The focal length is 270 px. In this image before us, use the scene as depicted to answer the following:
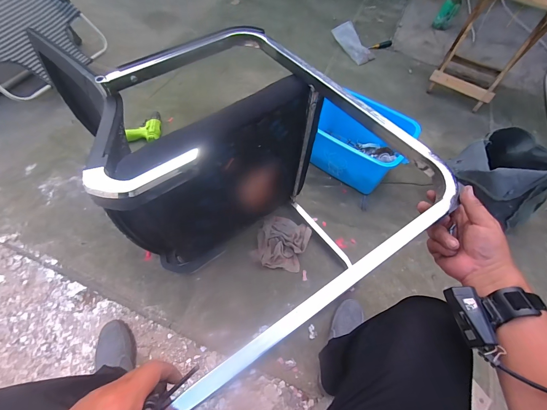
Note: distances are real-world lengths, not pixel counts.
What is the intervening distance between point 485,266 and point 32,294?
112.0cm

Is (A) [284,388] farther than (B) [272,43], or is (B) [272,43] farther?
(A) [284,388]

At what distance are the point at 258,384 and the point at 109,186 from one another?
627mm

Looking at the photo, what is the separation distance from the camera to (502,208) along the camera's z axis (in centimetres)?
94.1

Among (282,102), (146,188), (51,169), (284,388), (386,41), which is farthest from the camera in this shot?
(386,41)

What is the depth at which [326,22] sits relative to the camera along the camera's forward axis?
1663mm

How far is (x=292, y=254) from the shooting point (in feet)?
2.96

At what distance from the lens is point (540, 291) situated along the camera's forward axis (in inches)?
36.40

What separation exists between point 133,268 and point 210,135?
59.3cm

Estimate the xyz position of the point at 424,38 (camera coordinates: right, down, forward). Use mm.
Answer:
(958, -1059, 1715)

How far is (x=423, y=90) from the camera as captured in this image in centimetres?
140.4

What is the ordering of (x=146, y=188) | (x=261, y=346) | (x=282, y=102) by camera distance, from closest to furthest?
(x=261, y=346)
(x=146, y=188)
(x=282, y=102)

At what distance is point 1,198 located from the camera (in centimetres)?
94.8

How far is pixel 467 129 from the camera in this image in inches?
49.72

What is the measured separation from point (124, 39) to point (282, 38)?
901mm

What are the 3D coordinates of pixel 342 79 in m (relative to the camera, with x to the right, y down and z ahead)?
(0.367, -0.665, 1.434)

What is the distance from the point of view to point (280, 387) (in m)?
0.73

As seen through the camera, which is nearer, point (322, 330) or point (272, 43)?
point (272, 43)

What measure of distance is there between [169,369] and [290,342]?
1.833 ft

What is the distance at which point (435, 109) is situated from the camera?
4.396ft

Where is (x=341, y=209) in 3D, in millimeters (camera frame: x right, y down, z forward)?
(258, 17, 1034)

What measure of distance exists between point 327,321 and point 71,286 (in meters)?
0.79

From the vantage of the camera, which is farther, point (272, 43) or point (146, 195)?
point (272, 43)
